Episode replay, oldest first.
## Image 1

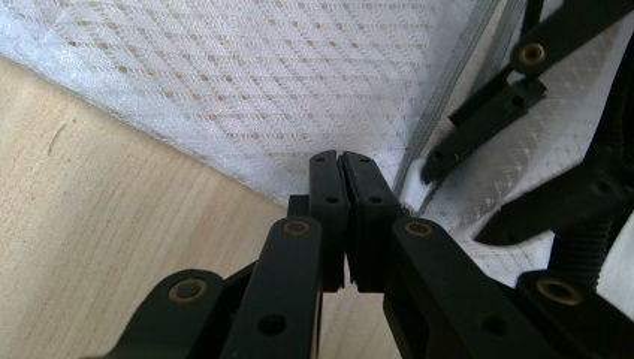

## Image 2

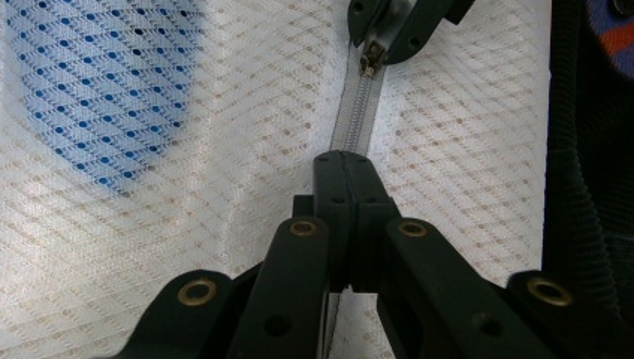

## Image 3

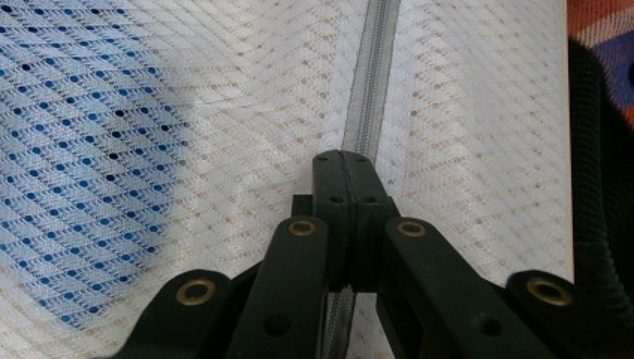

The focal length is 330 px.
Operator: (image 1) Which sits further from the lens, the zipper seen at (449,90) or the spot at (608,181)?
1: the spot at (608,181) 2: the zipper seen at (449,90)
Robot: 2
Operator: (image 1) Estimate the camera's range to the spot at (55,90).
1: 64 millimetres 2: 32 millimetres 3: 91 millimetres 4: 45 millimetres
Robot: 3
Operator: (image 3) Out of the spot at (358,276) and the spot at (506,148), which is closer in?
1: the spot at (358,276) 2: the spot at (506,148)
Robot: 1
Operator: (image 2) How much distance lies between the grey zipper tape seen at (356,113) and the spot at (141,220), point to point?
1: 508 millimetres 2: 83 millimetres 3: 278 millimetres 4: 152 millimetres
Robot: 2
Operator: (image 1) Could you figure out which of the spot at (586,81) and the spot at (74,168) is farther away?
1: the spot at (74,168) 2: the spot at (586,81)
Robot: 2
